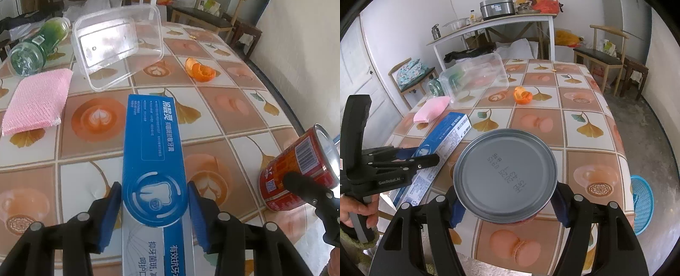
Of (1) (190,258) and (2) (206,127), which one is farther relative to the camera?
(2) (206,127)

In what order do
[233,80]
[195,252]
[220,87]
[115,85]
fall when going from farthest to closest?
1. [233,80]
2. [220,87]
3. [115,85]
4. [195,252]

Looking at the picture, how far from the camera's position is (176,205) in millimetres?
105

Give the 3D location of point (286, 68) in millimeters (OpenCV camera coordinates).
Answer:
(1145, -679, 1220)

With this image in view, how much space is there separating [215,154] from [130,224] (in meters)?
0.124

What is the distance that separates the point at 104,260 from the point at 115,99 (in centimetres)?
17.9

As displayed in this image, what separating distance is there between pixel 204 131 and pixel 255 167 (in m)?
0.079

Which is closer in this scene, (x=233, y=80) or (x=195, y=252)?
(x=195, y=252)

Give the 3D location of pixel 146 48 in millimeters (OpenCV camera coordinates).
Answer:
(-43, -178, 295)

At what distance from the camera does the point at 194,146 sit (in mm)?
182

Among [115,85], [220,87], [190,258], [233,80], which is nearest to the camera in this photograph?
[190,258]

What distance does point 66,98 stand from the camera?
0.607 feet

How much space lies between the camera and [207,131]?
20.0 centimetres

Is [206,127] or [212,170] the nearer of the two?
[212,170]

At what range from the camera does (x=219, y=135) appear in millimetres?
202

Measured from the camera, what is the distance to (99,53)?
8.62 inches

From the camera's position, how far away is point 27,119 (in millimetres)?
125

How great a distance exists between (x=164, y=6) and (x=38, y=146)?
6.073 ft

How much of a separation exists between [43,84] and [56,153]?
3.63 inches

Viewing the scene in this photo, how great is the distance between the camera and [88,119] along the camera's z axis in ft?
0.569

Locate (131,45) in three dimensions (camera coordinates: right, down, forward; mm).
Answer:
(-66, -170, 267)

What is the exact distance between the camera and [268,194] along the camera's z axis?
0.144 meters

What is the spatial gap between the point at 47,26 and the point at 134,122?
0.980 feet
